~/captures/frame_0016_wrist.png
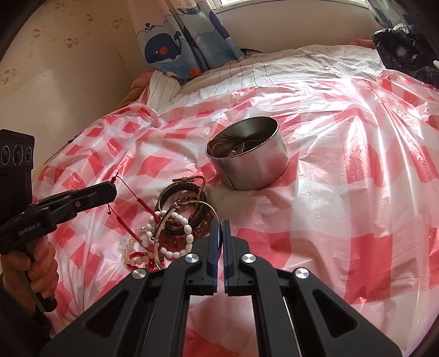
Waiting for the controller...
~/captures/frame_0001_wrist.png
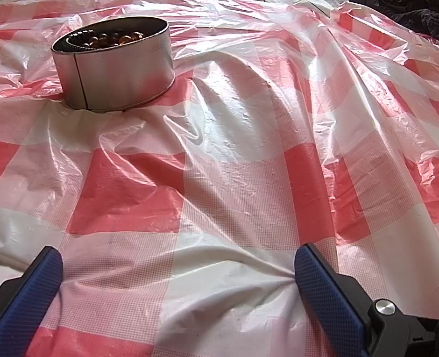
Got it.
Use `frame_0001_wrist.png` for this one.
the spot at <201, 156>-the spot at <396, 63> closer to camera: the spot at <201, 156>
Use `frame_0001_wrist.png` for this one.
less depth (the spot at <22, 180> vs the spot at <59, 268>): the spot at <59, 268>
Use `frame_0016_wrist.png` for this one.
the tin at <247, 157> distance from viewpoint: 16.8 cm
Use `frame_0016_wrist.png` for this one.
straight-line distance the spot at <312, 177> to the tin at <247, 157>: 7.2 cm
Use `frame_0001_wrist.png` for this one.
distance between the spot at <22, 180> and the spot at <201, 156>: 10.3 cm
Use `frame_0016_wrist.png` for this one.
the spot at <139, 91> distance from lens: 72.4 cm
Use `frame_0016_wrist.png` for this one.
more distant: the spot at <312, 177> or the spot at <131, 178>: the spot at <131, 178>
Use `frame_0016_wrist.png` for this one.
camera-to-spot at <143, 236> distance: 20.1 cm
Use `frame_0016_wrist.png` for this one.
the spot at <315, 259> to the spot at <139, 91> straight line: 97.5 cm
